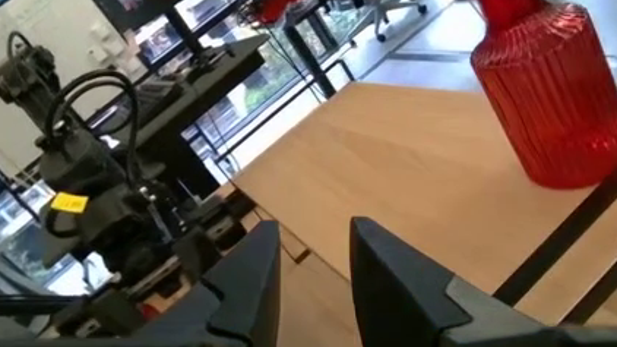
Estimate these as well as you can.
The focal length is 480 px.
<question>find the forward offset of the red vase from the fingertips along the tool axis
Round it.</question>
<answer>Around 5 inches.</answer>
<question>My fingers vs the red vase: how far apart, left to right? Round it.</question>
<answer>Right 5 inches.</answer>
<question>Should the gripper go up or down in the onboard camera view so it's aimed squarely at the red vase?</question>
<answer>Up.</answer>
